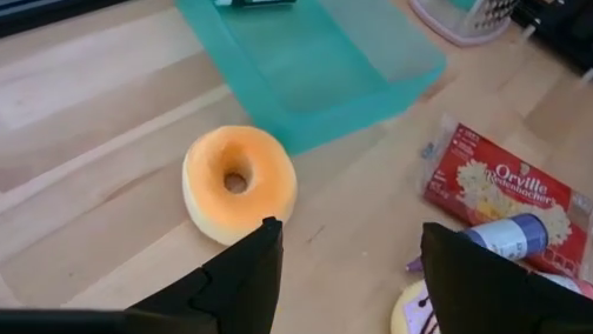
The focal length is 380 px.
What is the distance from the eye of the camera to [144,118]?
33.4cm

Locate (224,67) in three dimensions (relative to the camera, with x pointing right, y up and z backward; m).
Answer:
(-0.070, 0.096, -0.374)

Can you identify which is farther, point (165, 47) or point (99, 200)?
point (165, 47)

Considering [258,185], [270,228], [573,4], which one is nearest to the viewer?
[270,228]

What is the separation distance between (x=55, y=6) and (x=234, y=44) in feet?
0.577

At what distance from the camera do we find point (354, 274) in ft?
0.973

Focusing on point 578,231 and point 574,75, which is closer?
point 578,231

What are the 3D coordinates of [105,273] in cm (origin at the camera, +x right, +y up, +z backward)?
(-12.8, -7.2, -26.0)

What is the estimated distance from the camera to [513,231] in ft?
0.991

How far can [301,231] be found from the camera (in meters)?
0.307

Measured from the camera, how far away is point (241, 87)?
35.3cm

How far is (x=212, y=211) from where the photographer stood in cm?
26.5

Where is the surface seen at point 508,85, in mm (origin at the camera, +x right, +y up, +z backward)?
(279, 107, -485)

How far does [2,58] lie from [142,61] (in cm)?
11.0

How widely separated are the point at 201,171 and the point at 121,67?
15.6 centimetres

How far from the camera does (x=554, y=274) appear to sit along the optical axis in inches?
12.82

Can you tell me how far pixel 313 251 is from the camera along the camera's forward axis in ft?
0.985

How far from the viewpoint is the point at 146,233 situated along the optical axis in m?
0.281

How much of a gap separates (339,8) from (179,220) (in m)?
0.321

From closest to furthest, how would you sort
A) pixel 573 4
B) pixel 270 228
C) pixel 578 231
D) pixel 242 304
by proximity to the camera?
pixel 242 304
pixel 270 228
pixel 578 231
pixel 573 4

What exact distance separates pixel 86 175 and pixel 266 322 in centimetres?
25.9

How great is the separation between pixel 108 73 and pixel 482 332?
0.367m

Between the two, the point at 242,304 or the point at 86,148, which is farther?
the point at 86,148
